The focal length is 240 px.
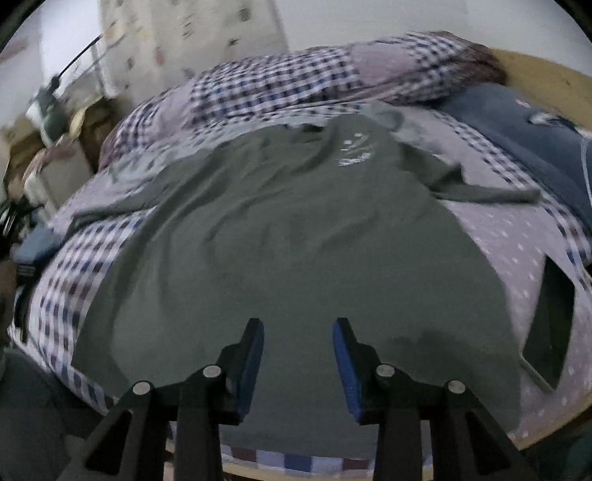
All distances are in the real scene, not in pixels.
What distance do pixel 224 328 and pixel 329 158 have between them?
0.334 metres

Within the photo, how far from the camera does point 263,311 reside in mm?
206

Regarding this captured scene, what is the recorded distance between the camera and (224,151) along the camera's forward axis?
1.655 feet

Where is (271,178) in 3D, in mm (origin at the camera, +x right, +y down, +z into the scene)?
(-39, -100, 383)

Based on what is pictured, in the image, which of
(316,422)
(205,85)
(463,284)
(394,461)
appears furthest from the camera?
(205,85)

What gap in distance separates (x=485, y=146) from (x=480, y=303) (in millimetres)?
568

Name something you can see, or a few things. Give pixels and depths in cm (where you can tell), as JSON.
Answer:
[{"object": "checked quilt", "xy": [78, 288]}, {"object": "dark flat tablet-like slab", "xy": [547, 324]}, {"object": "grey-green T-shirt", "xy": [286, 233], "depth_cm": 27.4}, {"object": "dark blue cloth", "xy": [540, 130]}, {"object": "white chest logo", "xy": [356, 150], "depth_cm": 39.6}]

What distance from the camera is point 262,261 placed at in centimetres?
24.9

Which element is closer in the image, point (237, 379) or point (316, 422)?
point (237, 379)

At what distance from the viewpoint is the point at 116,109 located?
1201mm

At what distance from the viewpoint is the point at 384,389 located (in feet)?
0.215

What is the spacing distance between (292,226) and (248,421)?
8.14 inches

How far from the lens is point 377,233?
25.4 cm

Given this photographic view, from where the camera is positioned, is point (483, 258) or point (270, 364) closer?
point (270, 364)

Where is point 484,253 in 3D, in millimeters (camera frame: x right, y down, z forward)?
(207, 9, 210)

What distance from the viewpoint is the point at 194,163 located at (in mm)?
487

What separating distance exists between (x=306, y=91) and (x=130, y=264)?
2.675ft

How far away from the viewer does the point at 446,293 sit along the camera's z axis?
18.7 cm
